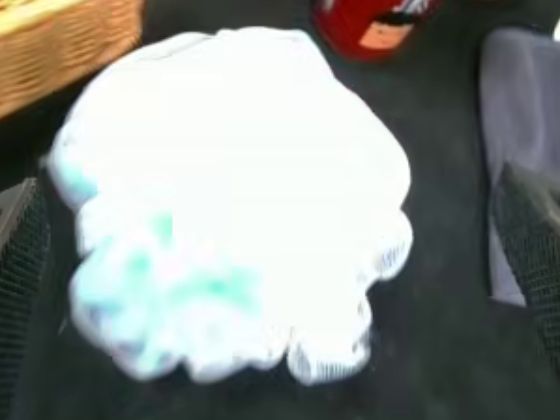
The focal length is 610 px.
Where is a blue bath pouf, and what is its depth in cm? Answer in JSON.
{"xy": [233, 205], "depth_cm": 19.9}
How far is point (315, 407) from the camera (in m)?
0.27
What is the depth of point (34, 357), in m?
0.25
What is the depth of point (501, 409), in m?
0.30
